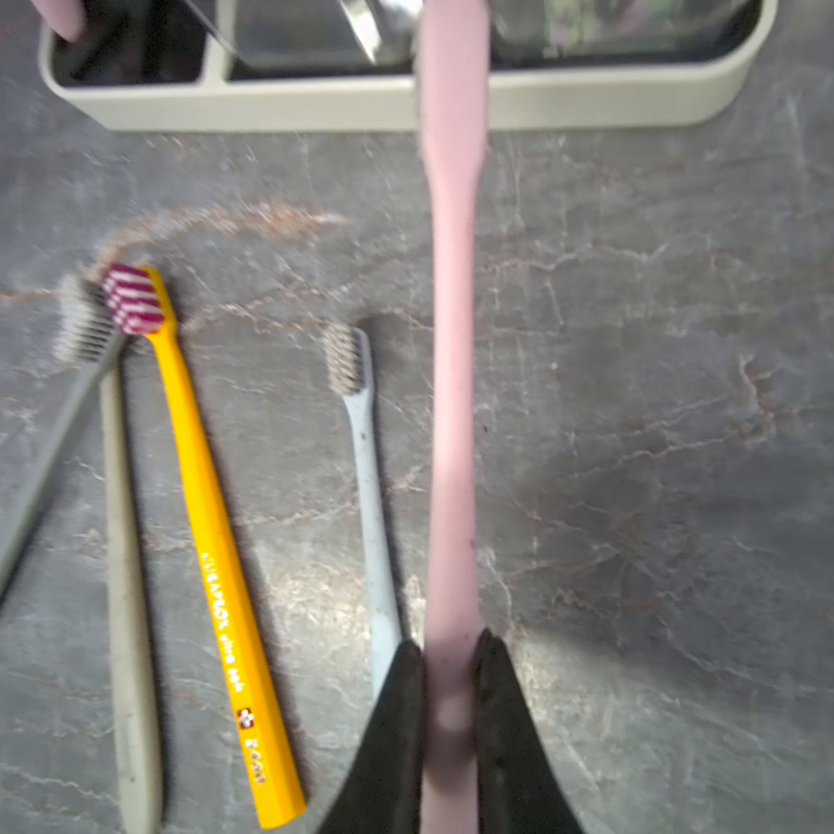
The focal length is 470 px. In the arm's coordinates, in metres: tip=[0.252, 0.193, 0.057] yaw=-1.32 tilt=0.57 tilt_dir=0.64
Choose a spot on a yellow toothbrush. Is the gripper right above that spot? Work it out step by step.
Yellow toothbrush: at (204, 519)
Spot straight below the gripper: (445, 671)
Offset right in the image ≈ -0.091 m
Offset up in the image ≈ 0.018 m
Image right, in the arm's axes = (cos(yaw), sin(yaw)) = (cos(-1.32), sin(-1.32)) = (0.248, -0.969)
Image up, in the arm's axes = (-sin(yaw), cos(yaw)) = (0.969, 0.248)
Move = offset right × image right + offset up × image up = -0.091 × (0.248, -0.969) + 0.018 × (0.969, 0.248) = (-0.005, 0.093) m
Goal = tip + move = (0.252, 0.193) + (-0.005, 0.093) = (0.247, 0.286) m
Distance to move = √((-0.005)² + 0.093²) = 0.093 m
Lined up (within 0.02 m)? 0.093 ≥ 0.02, so no
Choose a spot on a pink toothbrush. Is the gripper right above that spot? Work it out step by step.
Pink toothbrush: at (451, 404)
Spot straight below the gripper: (445, 671)
Offset right in the image ≈ 0.003 m
Offset up in the image ≈ 0.051 m
Image right, in the arm's axes = (cos(yaw), sin(yaw)) = (cos(-1.32), sin(-1.32)) = (0.248, -0.969)
Image up, in the arm's axes = (-sin(yaw), cos(yaw)) = (0.969, 0.248)
Move = offset right × image right + offset up × image up = 0.003 × (0.248, -0.969) + 0.051 × (0.969, 0.248) = (0.050, 0.010) m
Goal = tip + move = (0.252, 0.193) + (0.050, 0.010) = (0.302, 0.203) m
Distance to move = √(0.050² + 0.010²) = 0.051 m
Lined up (within 0.02 m)? 0.051 ≥ 0.02, so no
